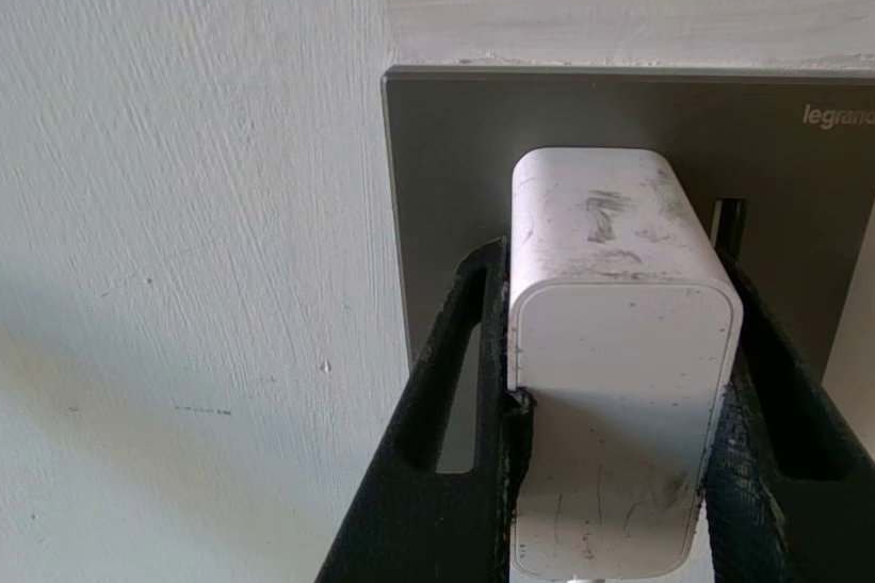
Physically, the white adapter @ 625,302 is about 0.074 meters in length.
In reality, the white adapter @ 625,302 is 0.031 meters wide.
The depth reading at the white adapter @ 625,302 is 0.091 meters.
